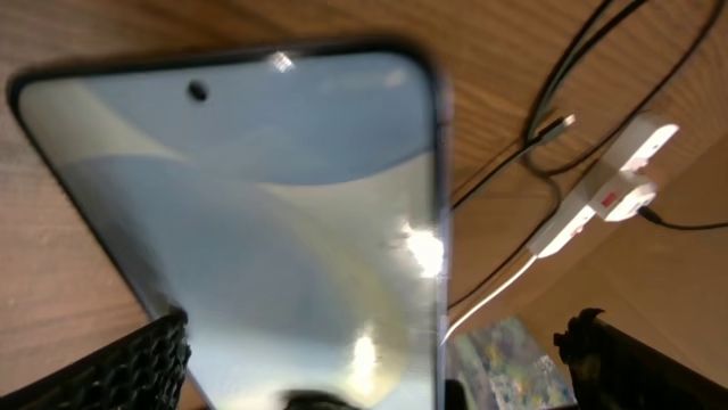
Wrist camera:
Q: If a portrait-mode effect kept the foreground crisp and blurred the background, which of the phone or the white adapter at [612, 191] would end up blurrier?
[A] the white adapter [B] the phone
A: [A] the white adapter
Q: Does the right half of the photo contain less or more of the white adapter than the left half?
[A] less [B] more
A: [B] more
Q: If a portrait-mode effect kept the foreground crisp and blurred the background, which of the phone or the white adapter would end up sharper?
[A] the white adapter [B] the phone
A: [B] the phone
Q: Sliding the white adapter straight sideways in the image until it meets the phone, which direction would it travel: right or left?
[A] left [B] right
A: [A] left
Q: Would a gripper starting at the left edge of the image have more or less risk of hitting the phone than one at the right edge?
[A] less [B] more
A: [B] more
